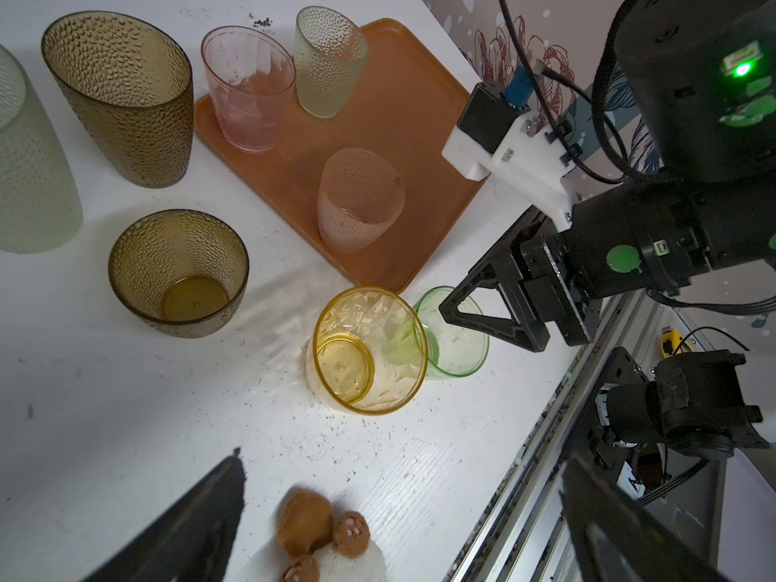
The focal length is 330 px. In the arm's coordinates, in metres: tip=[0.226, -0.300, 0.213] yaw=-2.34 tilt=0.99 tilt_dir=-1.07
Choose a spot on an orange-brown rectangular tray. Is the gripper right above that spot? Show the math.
Orange-brown rectangular tray: at (399, 114)
Where the gripper would land: (292, 463)
Offset right in the picture ≈ 0.084 m
Offset up in the picture ≈ 0.402 m
Picture right, in the arm's axes = (cos(yaw), sin(yaw)) = (cos(-2.34), sin(-2.34)) = (-0.696, -0.718)
Picture up, in the arm's axes = (-sin(yaw), cos(yaw)) = (0.718, -0.696)
Move = offset right × picture right + offset up × picture up = 0.084 × (-0.696, -0.718) + 0.402 × (0.718, -0.696) = (0.230, -0.340) m
Target = tip + move = (0.226, -0.300) + (0.230, -0.340) = (0.456, -0.640) m
Length of the move = √(0.230² + (-0.340)²) = 0.410 m
Lined up (within 0.02 m)? 0.410 ≥ 0.02, so no
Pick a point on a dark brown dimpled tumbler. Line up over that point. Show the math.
Dark brown dimpled tumbler: at (118, 65)
Where the gripper would land: (292, 463)
Offset right in the picture ≈ -0.173 m
Offset up in the picture ≈ 0.252 m
Picture right, in the arm's axes = (cos(yaw), sin(yaw)) = (cos(-2.34), sin(-2.34)) = (-0.696, -0.718)
Picture up, in the arm's axes = (-sin(yaw), cos(yaw)) = (0.718, -0.696)
Move = offset right × picture right + offset up × picture up = -0.173 × (-0.696, -0.718) + 0.252 × (0.718, -0.696) = (0.301, -0.051) m
Target = tip + move = (0.226, -0.300) + (0.301, -0.051) = (0.527, -0.351) m
Length of the move = √(0.301² + (-0.051)²) = 0.305 m
Lined up to begin with (within 0.02 m)? 0.305 ≥ 0.02, so no
